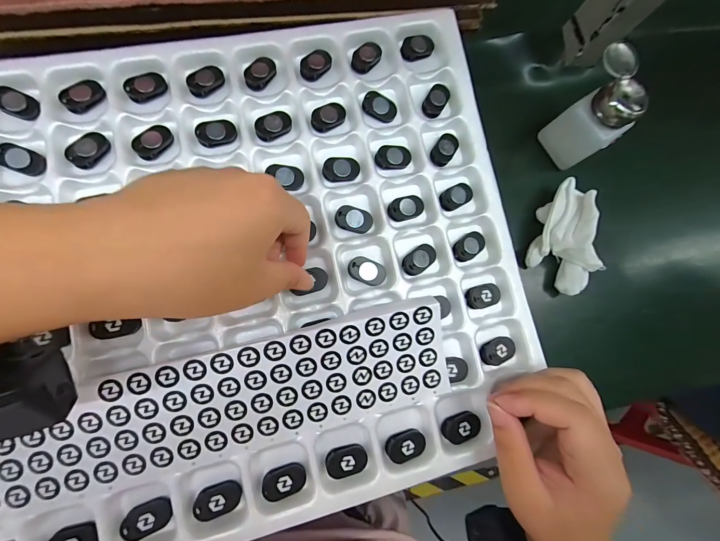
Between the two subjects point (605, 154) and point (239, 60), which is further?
point (605, 154)

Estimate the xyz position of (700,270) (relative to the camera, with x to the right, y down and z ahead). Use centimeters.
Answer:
(66.2, 0.1, 59.1)

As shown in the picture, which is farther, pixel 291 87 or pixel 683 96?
pixel 683 96

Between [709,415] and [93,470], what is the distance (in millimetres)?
957

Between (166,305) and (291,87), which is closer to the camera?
(166,305)

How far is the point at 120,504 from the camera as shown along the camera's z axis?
19.8 centimetres

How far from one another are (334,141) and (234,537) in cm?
28.2

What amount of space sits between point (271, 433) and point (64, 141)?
0.823 ft

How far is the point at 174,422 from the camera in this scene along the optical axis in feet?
0.627

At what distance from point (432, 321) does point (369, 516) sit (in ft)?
0.972

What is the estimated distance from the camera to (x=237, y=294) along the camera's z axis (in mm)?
156

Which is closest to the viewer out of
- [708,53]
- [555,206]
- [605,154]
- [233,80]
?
[233,80]

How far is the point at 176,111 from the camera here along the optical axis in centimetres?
22.4

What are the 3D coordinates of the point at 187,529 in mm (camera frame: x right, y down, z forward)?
(-110, 165, 194)

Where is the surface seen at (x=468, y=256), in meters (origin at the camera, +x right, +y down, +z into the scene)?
(0.086, -0.011, 0.242)

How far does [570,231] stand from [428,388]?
22.4 centimetres

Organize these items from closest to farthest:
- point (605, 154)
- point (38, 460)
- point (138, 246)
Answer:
point (138, 246) < point (38, 460) < point (605, 154)

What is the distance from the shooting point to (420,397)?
0.711ft

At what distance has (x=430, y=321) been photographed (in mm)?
208

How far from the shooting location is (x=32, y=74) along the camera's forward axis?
218mm

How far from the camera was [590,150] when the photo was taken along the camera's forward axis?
293 mm

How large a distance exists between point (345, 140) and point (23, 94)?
0.764 ft

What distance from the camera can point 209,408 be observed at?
0.639 ft
